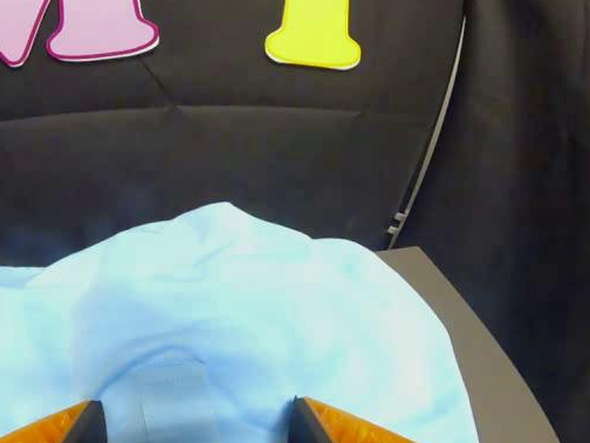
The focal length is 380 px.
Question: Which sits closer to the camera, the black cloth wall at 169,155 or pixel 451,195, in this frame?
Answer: black cloth wall at 169,155

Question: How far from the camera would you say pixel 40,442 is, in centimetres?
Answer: 8.4

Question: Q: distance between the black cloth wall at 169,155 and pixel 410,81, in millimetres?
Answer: 444

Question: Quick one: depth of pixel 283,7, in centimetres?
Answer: 47.4

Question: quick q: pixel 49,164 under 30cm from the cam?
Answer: no

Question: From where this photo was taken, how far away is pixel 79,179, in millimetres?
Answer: 497

